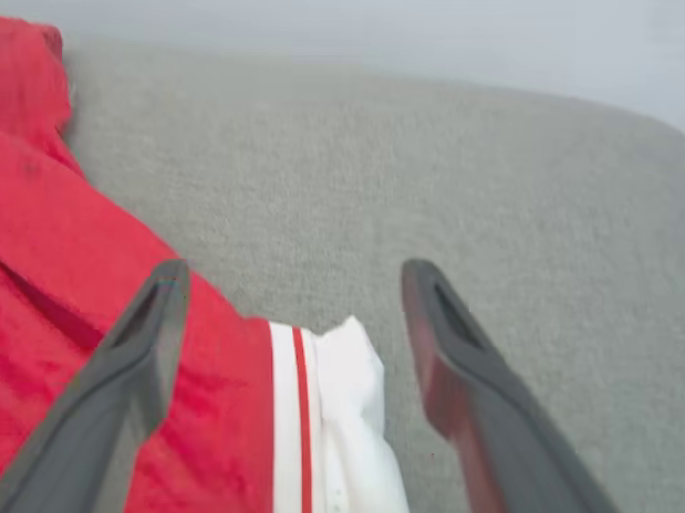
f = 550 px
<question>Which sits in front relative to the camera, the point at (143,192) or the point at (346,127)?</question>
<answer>point at (143,192)</answer>
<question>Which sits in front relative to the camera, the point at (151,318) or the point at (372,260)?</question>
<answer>point at (151,318)</answer>
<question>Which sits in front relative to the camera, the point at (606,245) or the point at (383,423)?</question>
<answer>point at (383,423)</answer>
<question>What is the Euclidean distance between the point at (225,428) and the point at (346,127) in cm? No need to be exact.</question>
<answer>20</answer>
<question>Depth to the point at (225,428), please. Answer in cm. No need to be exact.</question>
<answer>19</answer>
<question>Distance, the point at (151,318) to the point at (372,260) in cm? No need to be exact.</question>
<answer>19</answer>
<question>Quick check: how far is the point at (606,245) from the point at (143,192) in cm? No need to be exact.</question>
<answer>25</answer>
